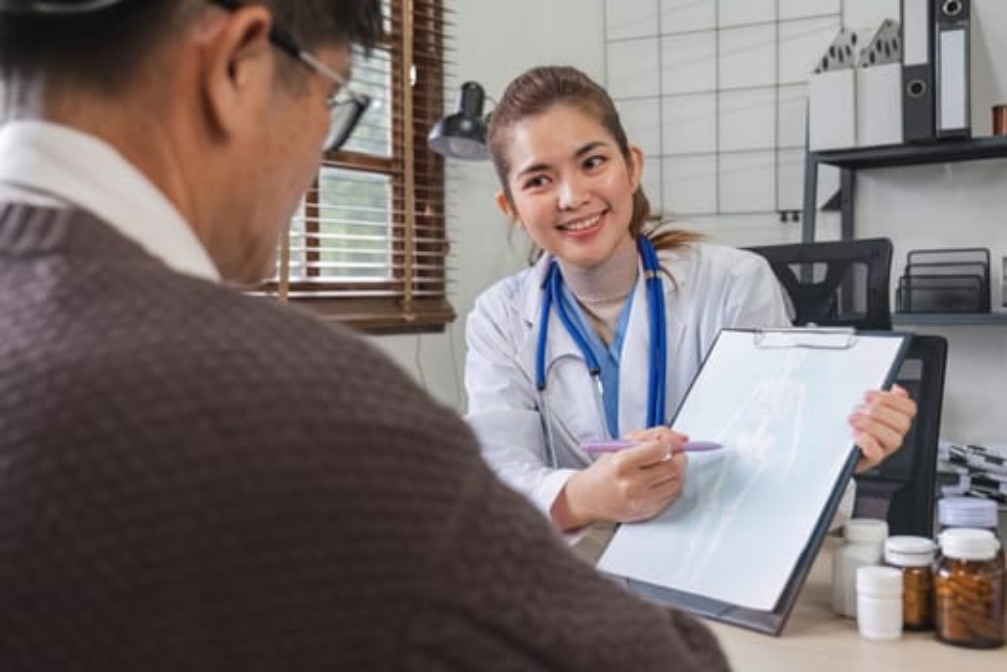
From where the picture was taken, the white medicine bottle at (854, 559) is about 53.3 inches away.
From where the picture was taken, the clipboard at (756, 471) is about 56.3 inches away.
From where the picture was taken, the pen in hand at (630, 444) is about 59.4 inches away.
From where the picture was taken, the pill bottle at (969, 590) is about 50.3 inches away.
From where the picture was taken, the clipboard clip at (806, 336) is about 59.2 inches away.
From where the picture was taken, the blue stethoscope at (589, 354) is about 72.6 inches away.
